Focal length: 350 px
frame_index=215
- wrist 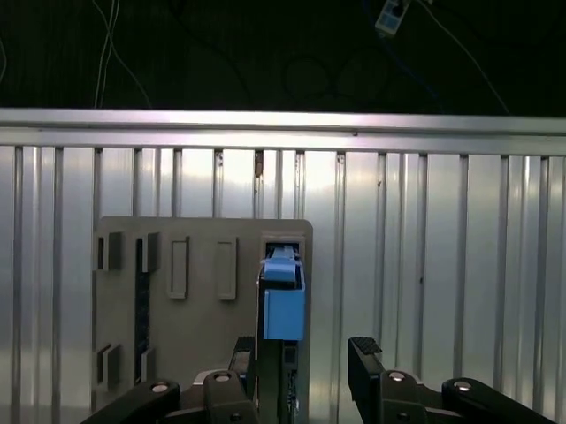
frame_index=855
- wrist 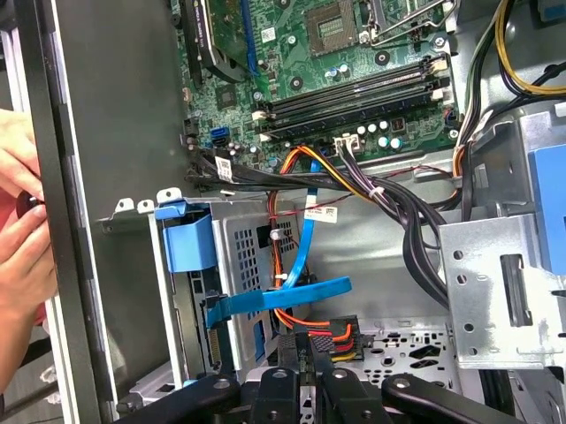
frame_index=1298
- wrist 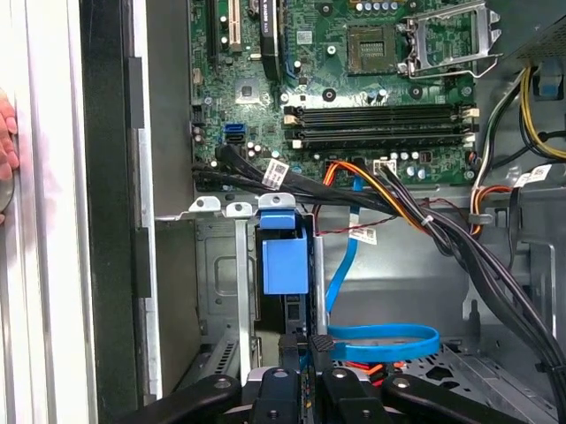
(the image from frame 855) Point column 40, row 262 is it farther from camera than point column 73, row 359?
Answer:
Yes
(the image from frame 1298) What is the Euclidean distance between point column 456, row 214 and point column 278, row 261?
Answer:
~21.5 centimetres
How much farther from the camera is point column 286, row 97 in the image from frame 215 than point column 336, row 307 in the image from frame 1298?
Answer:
83.5 centimetres
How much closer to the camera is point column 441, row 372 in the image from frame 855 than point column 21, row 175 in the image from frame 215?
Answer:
12.4 centimetres
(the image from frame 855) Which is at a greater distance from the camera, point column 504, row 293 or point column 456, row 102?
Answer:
Point column 456, row 102
